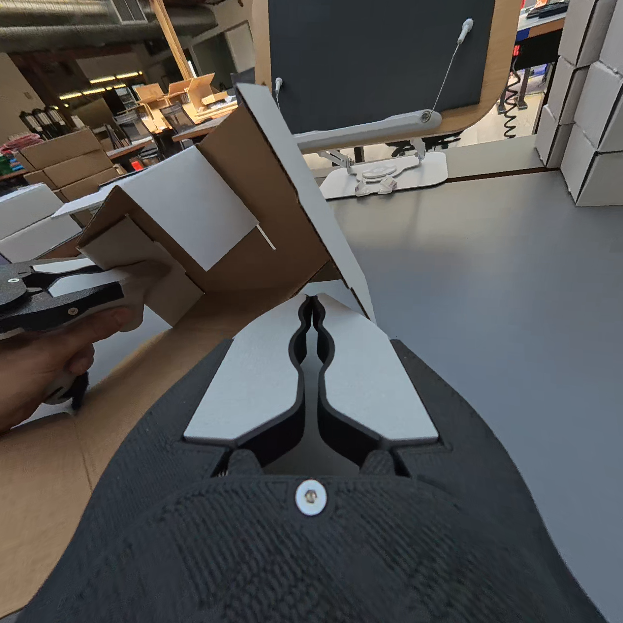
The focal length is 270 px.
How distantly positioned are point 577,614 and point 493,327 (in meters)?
0.197

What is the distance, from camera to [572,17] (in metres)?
0.314

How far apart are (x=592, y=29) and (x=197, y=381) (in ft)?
1.585

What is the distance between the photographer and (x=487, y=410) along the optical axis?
16.4 centimetres

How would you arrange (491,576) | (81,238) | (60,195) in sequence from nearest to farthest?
1. (491,576)
2. (81,238)
3. (60,195)

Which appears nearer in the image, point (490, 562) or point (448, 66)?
point (490, 562)

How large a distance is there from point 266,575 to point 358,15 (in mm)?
508

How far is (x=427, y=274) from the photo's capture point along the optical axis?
10.61 inches

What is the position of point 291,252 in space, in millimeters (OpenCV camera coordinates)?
(-16, -43, 192)

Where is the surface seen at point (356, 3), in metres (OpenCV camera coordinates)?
(0.055, -0.382, 0.330)

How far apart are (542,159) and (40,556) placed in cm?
63.5

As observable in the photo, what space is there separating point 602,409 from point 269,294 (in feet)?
0.747

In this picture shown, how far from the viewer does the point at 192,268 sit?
0.265 m

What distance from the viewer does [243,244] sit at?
0.208m

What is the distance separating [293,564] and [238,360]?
2.14 inches

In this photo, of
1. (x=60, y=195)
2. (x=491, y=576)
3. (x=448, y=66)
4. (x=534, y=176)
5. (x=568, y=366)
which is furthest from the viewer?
(x=60, y=195)

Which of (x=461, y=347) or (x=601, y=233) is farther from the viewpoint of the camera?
(x=601, y=233)

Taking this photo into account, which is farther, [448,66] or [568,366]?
[448,66]

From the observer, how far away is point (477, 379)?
17.9cm

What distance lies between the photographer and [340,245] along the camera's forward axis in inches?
5.61

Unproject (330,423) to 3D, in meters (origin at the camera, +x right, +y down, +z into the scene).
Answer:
(0.005, 0.030, 0.071)

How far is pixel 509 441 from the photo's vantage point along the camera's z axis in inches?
5.91

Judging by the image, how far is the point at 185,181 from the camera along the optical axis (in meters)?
0.144
